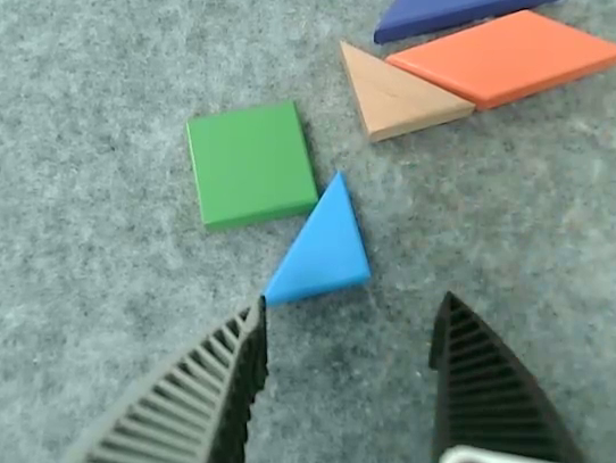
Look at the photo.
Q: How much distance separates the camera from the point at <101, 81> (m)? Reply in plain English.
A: The distance from the camera to the point at <101, 81> comes out to 0.155 meters.
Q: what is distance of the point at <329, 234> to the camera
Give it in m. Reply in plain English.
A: From the lens, the point at <329, 234> is about 0.134 meters away.
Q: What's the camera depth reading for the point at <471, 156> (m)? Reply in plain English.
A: The distance from the camera to the point at <471, 156> comes out to 0.153 meters.
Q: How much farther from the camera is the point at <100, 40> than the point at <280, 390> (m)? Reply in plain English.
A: The depth gap between the point at <280, 390> and the farther point at <100, 40> is 0.025 meters.
